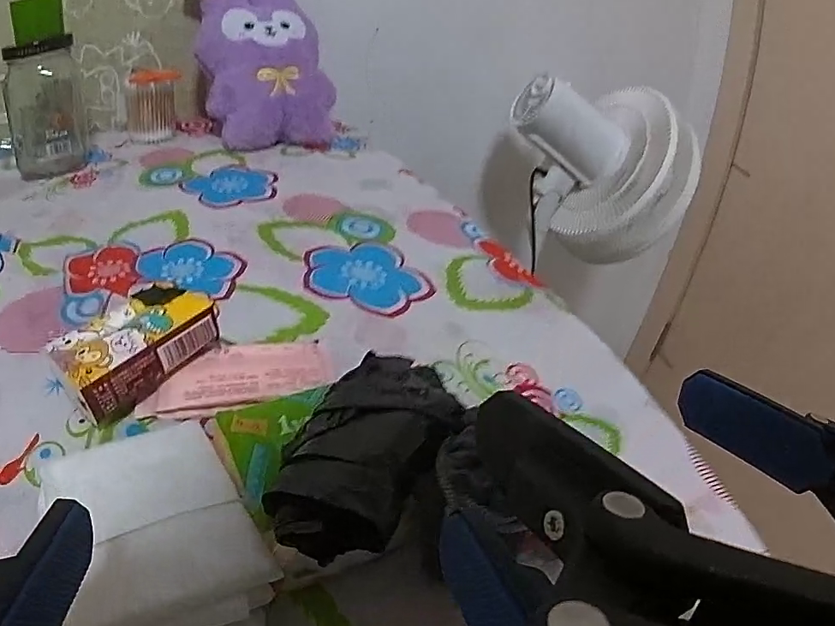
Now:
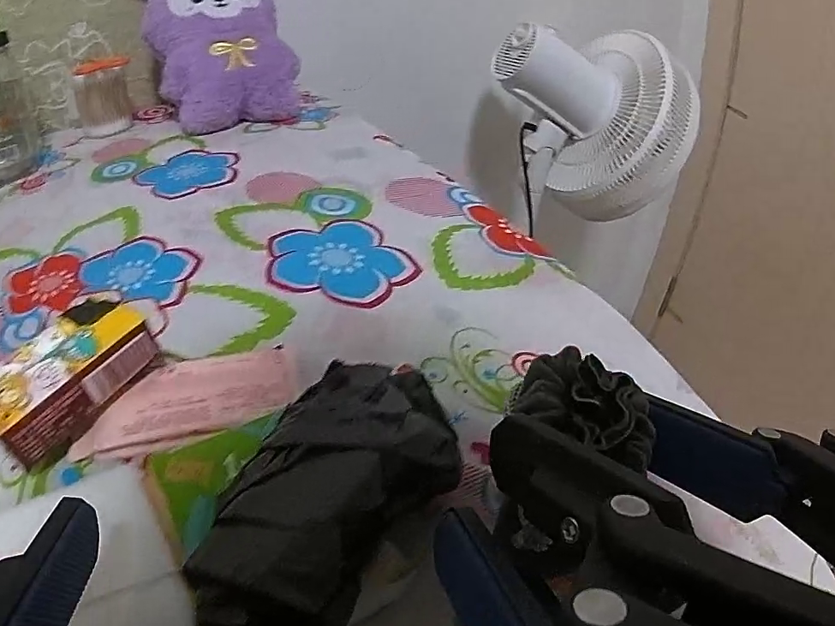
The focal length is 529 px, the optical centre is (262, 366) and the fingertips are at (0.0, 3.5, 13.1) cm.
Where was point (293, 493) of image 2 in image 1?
[351, 439]
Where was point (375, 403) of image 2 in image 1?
[404, 382]
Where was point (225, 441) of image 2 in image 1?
[277, 406]
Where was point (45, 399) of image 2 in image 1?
[124, 361]
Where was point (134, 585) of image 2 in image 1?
[201, 508]
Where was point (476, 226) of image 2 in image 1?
[484, 258]
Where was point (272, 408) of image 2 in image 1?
[312, 387]
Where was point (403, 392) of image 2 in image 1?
[422, 378]
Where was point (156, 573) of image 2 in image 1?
[220, 500]
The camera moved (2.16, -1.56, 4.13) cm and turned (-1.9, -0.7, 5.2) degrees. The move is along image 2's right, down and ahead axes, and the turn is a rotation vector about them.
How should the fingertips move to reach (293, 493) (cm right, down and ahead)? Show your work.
Same point in image 1: (351, 439)
Lens distortion: small
Corrected for the turn = (351, 439) rotated by (1.9, 0.7, -5.2) degrees = (363, 413)
Disparity in y = 413 - 493 = -80 px
Pixels from centre = 413 - 366 = 47 px
Depth = (focal length * move down - pixels from centre * move ahead) / disparity = (529 * (-1.56) - 47 * 4.13) / (-80) = (-825.24 - 194.11) / (-80) = -1019.35 / (-80) = 12.7 cm
Right of the camera = (x - centre x) * depth / focal length = (293 - 262) * 12.7 / 529 = 0.7 cm
Down from the camera = (y - centre y) * depth / focal length = (493 - 366) * 12.7 / 529 = 3.0 cm
From the fingertips = (right, down, depth) - fingertips = (0.7, 3.0, 12.7) - (0.0, 3.5, 13.1) = (0.7, -0.5, -0.4) cm
Would the fingertips close on that exact spot? yes
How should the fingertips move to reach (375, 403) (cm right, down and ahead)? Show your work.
Same point in image 1: (404, 382)
Lens distortion: small
Corrected for the turn = (404, 382) rotated by (1.9, 0.7, -5.2) degrees = (411, 351)
Disparity in y = 351 - 403 = -52 px
Pixels from centre = 351 - 366 = -15 px
Depth = (focal length * move down - pixels from centre * move ahead) / disparity = (529 * (-1.56) - (-15) * 4.13) / (-52) = (-825.24 - (-61.95)) / (-52) = -763.29 / (-52) = 14.7 cm
Right of the camera = (x - centre x) * depth / focal length = (375 - 262) * 14.7 / 529 = 3.1 cm
Down from the camera = (y - centre y) * depth / focal length = (403 - 366) * 14.7 / 529 = 1.0 cm
From the fingertips = (right, down, depth) - fingertips = (3.1, 1.0, 14.7) - (0.0, 3.5, 13.1) = (3.1, -2.5, 1.6) cm
Would the fingertips close on that exact spot? no
